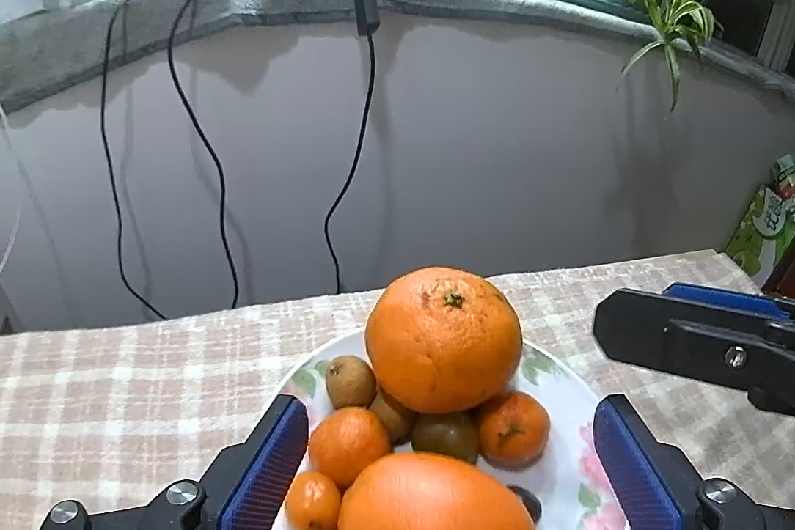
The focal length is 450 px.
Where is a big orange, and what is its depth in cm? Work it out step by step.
Location: (441, 330)
Opposite edges: (373, 368), (513, 310)
Apparent span = sqrt((513 - 373)^2 + (368 - 310)^2) = 152 px
Real span ≈ 6.8 cm
Distance from the camera = focal length * real span / apparent span = 450 * 6.8 / 152 = 20.1 cm
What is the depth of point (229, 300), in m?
0.48
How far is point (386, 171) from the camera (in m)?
0.45
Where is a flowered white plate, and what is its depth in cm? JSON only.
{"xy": [584, 525], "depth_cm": 18.3}
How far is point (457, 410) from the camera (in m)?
0.20
